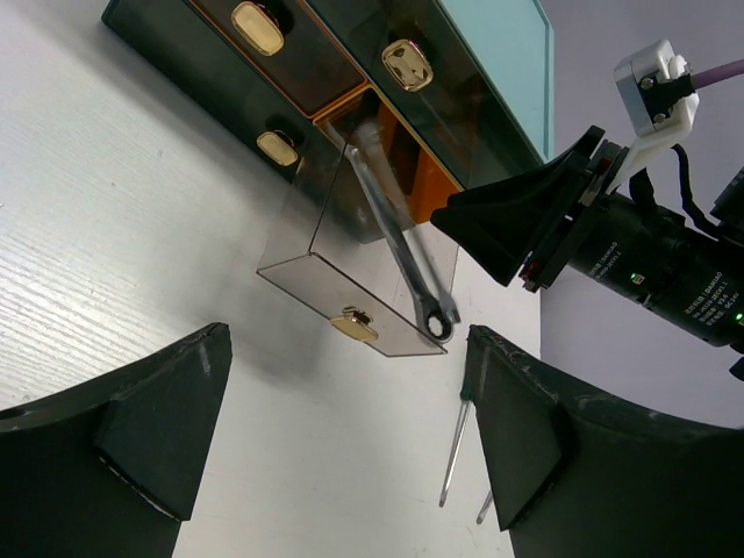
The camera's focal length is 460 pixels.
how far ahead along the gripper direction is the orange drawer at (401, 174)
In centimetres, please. Approx. 30.1 cm.
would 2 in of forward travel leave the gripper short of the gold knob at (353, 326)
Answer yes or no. Yes
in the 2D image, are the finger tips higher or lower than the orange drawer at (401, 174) The finger tips are lower in the 2D image.
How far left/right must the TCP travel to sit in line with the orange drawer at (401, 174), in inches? Approximately 1.7 in right.
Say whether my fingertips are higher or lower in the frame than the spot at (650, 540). In the frame, the fingertips appear higher than the spot at (650, 540).
